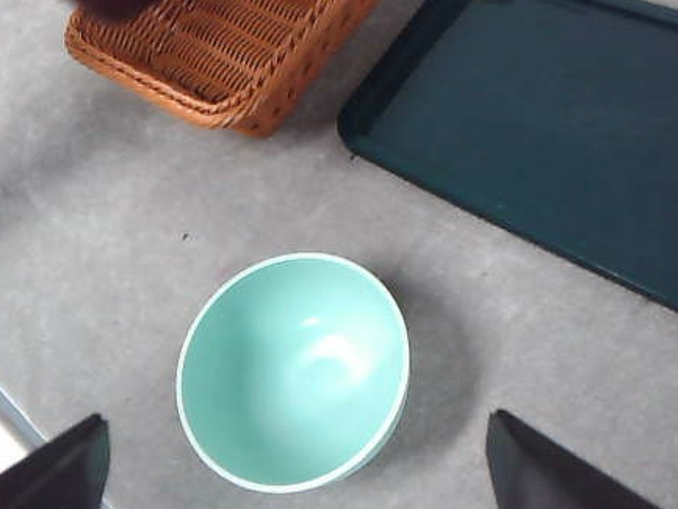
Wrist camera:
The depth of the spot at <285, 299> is 37.8 cm.
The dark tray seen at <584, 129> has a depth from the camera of 40.7 cm.
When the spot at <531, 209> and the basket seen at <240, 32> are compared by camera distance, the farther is the basket seen at <240, 32>.
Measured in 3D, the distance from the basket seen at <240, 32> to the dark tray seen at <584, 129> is 25.5 cm.
